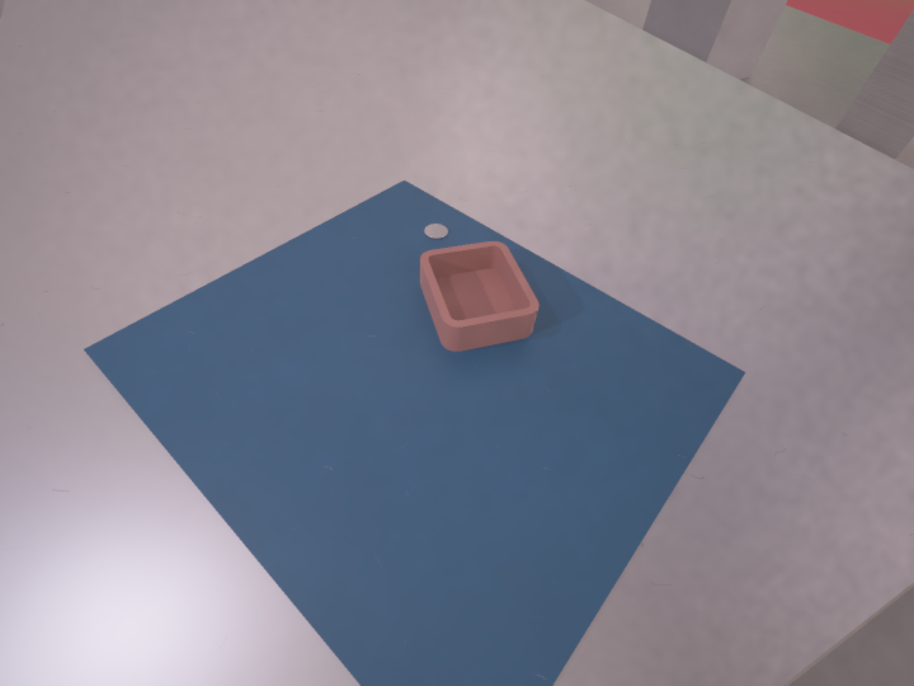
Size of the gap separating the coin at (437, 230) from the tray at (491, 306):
5 cm
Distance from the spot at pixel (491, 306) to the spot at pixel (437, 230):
13 cm
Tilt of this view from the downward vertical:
40 deg
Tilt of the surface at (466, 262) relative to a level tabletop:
90 deg
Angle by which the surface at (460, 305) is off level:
0 deg
